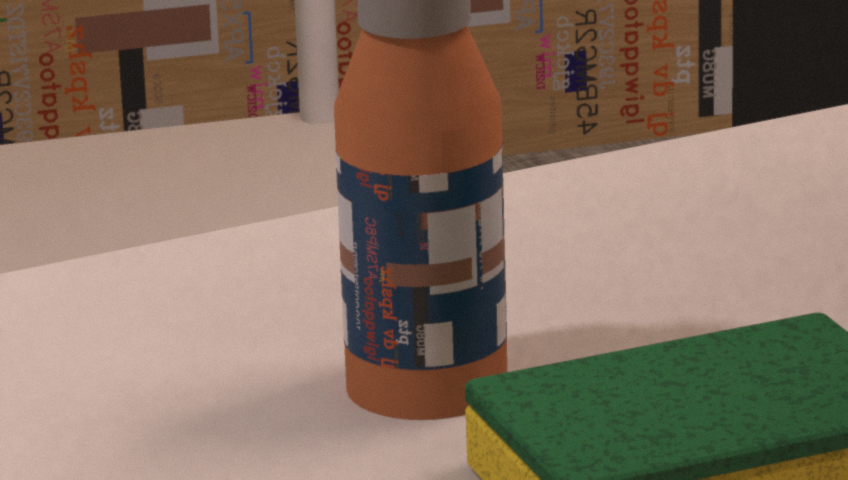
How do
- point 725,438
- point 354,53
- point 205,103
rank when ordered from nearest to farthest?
point 725,438 < point 354,53 < point 205,103

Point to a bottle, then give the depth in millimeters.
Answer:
[419,211], 909 millimeters

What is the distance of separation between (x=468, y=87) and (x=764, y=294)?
0.470 feet

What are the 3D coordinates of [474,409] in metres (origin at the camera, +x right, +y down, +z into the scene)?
(0.013, 0.044, 0.891)

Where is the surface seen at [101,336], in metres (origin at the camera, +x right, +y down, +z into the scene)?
(-0.093, 0.028, 0.992)

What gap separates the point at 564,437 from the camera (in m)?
0.863

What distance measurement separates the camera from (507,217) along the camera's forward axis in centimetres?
106.6

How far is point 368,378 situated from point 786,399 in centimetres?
12.1

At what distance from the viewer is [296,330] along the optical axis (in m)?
0.991

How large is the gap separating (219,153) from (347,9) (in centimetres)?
117.0

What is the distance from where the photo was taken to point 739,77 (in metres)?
2.405

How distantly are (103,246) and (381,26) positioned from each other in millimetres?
1340

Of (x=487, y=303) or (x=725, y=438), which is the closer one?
(x=725, y=438)

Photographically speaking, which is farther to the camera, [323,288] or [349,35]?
[349,35]

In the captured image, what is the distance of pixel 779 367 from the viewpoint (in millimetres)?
898

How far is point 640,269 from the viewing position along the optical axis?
1.025 metres

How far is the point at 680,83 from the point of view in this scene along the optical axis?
364.4 cm

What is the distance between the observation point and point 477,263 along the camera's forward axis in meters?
0.921
